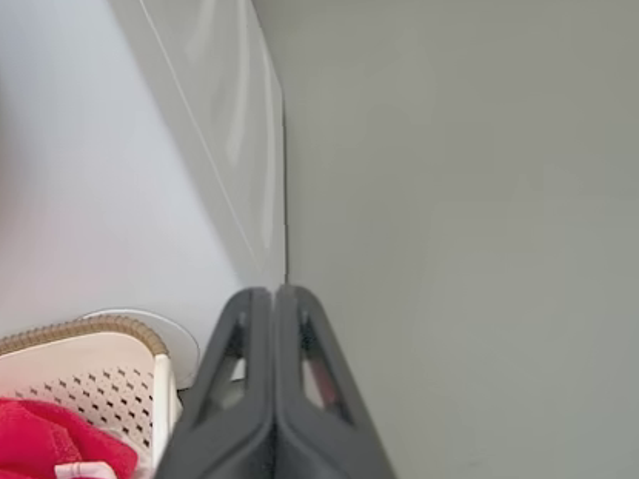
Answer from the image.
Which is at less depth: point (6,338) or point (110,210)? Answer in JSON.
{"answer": "point (110,210)"}
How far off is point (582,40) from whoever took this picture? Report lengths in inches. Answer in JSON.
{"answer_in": 33.6}
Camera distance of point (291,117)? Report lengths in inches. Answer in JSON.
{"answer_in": 35.6}
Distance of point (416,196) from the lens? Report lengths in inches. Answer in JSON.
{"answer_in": 29.5}
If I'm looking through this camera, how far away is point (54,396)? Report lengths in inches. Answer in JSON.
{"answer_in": 22.4}
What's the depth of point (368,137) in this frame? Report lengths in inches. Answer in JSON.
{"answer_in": 33.0}
